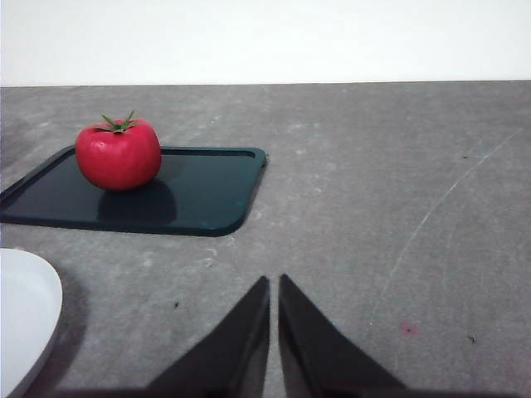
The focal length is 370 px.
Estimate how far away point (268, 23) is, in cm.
64.9
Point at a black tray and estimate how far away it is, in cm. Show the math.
Pixel: (200, 194)
Edges: (7, 188), (253, 192)
Apparent size = sqrt((253 - 7)^2 + (192 - 188)^2) = 246 px
True size ≈ 26.9 cm
Depth = focal length * true size / apparent size = 370 * 26.9 / 246 = 40.5 cm
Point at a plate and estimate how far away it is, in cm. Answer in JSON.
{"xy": [31, 290], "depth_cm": 28.1}
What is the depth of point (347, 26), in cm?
63.3
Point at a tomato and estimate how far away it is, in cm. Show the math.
Pixel: (119, 157)
Edges: (114, 120), (122, 190)
Apparent size = sqrt((122 - 114)^2 + (190 - 120)^2) = 70 px
True size ≈ 7.1 cm
Depth = focal length * true size / apparent size = 370 * 7.1 / 70 = 37.5 cm
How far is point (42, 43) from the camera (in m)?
0.727
